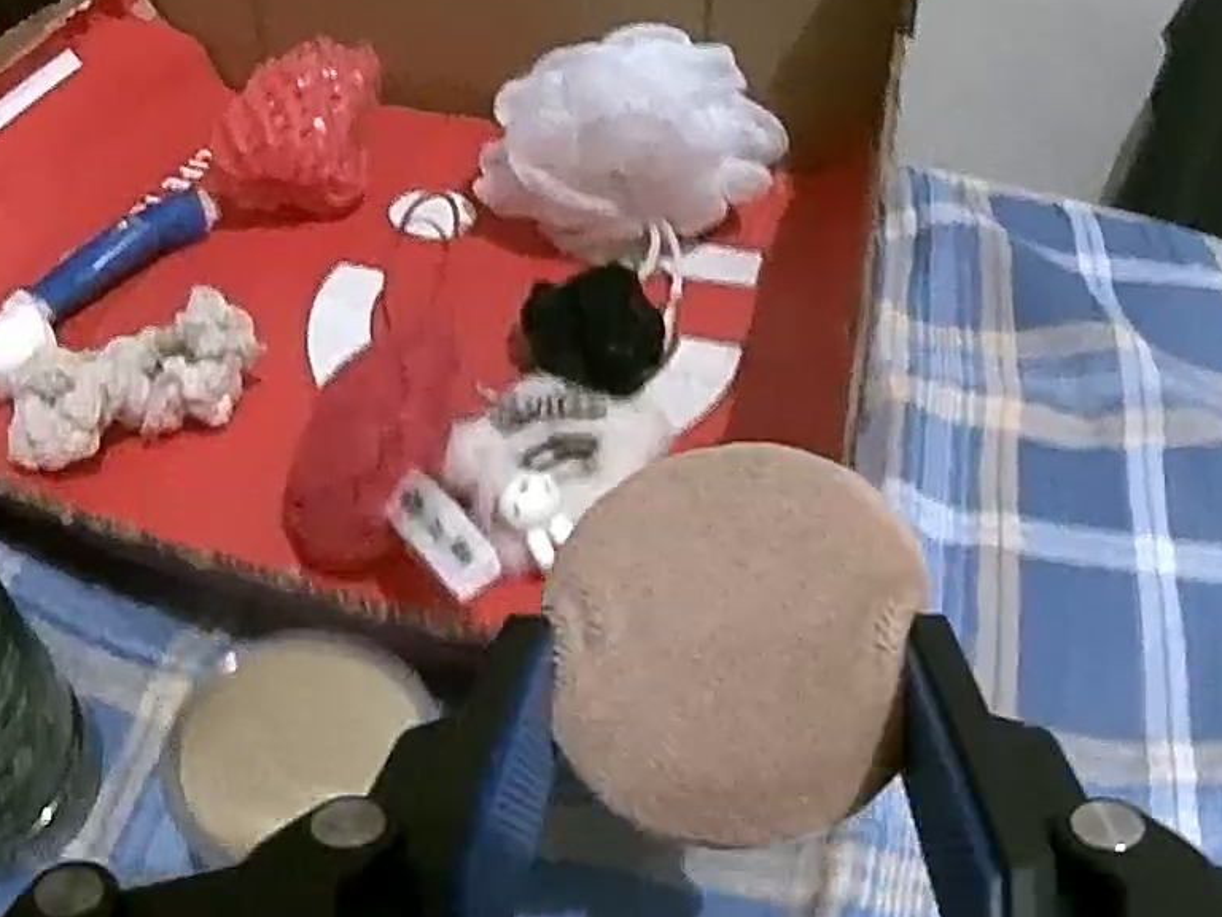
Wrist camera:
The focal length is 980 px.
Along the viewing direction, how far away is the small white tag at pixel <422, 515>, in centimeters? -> 19.8cm
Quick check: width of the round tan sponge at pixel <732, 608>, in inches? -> 1.7in
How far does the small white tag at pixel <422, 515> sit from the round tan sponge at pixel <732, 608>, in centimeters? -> 10.5cm
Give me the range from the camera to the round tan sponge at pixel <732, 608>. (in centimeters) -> 11.4cm
